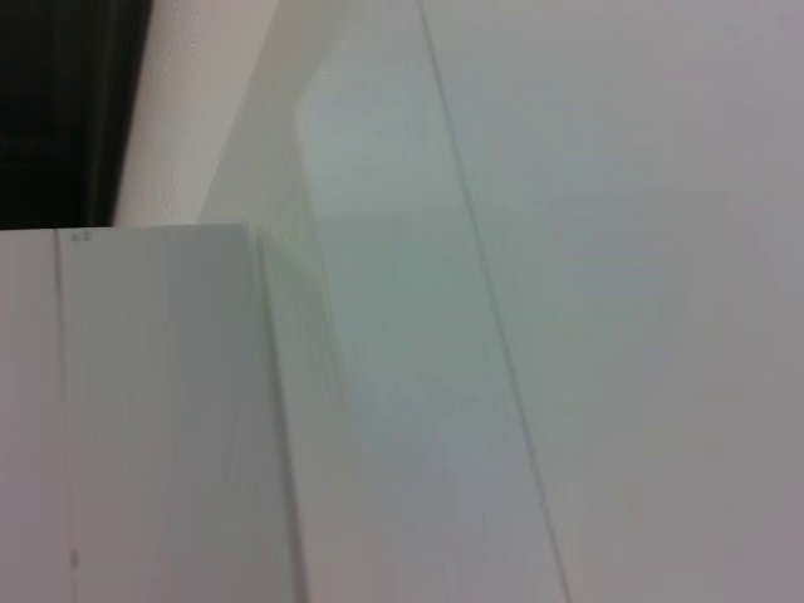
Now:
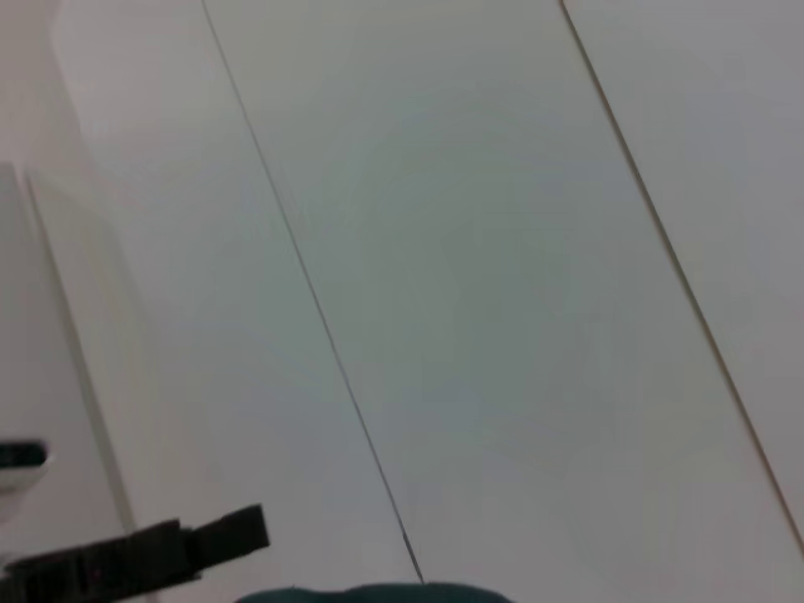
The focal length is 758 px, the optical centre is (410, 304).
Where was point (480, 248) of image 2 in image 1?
[741, 409]
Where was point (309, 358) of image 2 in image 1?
[509, 488]
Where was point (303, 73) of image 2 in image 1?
[540, 180]
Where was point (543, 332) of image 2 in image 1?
out of view
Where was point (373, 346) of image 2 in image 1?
[587, 494]
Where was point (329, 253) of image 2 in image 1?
[546, 377]
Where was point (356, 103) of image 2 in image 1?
[597, 219]
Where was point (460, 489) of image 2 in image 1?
out of view
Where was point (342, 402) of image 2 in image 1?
[542, 548]
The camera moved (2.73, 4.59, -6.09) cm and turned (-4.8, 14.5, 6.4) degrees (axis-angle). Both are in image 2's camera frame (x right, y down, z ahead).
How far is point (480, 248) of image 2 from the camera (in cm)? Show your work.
Same point in image 1: (741, 409)
Lens distortion: small
Corrected for the turn = (741, 409) rotated by (4.8, -14.5, -6.4) degrees = (536, 315)
Shift in y = 315 − 248 = 67 px
Pixels from centre = 315 − 304 = 11 px
Depth = (focal length × move down − pixels from centre × move ahead) ÷ shift = (758 × 4.59 − 11 × (-6.09)) ÷ 67 = (3479.22 − (-66.99)) ÷ 67 = 3546.21 ÷ 67 = 52.9 cm
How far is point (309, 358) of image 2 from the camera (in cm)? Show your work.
Same point in image 1: (509, 488)
Lens distortion: small
Corrected for the turn = (509, 488) rotated by (4.8, -14.5, -6.4) degrees = (332, 420)
Shift in y = 420 − 358 = 62 px
Pixels from centre = 420 − 304 = 116 px
Depth = (focal length × move down − pixels from centre × move ahead) ÷ shift = (758 × 4.59 − 116 × (-6.09)) ÷ 62 = (3479.22 − (-706.44)) ÷ 62 = 4185.66 ÷ 62 = 67.5 cm
